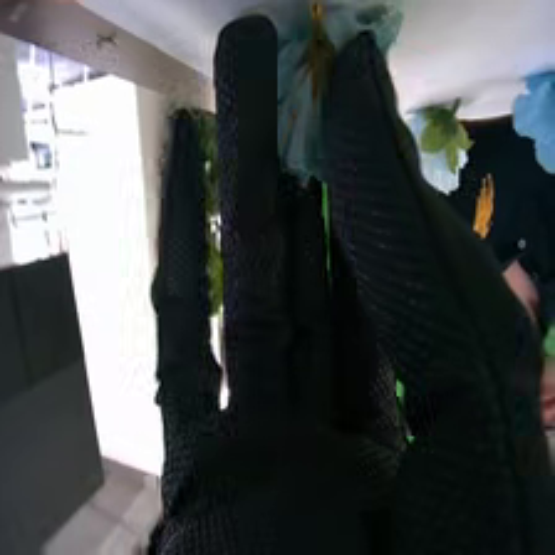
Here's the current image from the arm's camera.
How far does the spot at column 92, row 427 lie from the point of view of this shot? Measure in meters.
0.73
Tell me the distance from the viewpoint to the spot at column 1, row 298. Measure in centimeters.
57
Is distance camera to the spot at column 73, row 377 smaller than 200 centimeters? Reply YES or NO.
YES.
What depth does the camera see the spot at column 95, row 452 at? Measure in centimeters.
73
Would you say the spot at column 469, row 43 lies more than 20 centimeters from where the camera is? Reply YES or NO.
NO.
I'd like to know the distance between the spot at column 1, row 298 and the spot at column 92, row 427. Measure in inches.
10
